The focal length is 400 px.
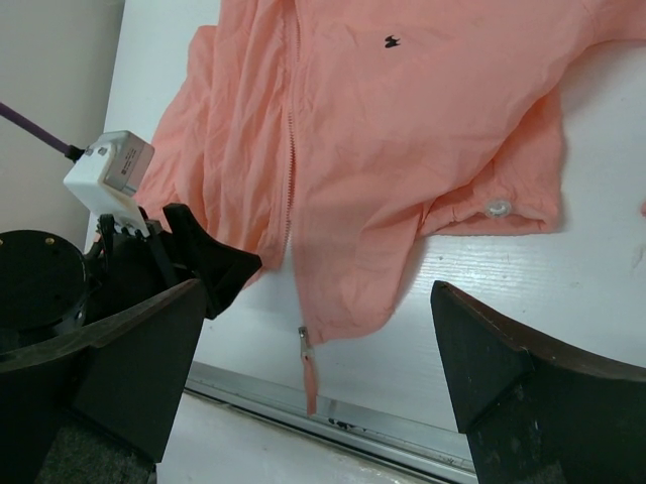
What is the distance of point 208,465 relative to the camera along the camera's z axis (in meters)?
0.452

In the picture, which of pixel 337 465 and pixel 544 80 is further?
pixel 337 465

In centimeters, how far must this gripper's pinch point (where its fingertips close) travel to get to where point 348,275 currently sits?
22.9

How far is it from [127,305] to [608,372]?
0.296 m

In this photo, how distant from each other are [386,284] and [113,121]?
67.4 cm

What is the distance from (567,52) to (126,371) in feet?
0.984

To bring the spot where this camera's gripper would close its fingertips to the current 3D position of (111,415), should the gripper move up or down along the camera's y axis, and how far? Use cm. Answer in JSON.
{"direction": "down", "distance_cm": 2.0}

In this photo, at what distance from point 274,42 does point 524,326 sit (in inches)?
18.50

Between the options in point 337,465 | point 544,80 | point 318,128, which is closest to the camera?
point 544,80

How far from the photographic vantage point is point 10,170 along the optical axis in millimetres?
706

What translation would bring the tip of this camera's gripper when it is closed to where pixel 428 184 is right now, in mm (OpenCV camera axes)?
(84, -64, 173)

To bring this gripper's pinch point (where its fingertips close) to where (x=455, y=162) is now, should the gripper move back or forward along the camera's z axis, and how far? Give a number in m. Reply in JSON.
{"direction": "forward", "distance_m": 0.153}

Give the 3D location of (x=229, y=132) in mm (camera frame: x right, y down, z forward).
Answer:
(-125, -130, 482)

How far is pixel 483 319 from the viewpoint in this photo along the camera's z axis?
0.336 feet

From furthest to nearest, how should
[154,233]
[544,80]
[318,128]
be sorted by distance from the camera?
[318,128] → [154,233] → [544,80]

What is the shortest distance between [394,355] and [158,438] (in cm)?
25.8

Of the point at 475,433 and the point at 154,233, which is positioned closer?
the point at 475,433

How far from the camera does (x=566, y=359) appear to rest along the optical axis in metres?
0.076

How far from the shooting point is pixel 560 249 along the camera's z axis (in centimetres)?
28.0

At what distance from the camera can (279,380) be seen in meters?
0.417

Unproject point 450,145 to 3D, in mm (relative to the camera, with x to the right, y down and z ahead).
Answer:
(91, -72, 303)

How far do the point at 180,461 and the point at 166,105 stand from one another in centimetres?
52.3

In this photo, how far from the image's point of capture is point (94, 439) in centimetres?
8.1

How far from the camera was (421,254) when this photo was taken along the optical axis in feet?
1.122

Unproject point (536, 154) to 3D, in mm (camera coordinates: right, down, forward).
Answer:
(150, -62, 289)

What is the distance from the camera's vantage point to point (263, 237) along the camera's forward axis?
1.476 feet

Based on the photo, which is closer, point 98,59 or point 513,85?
point 513,85
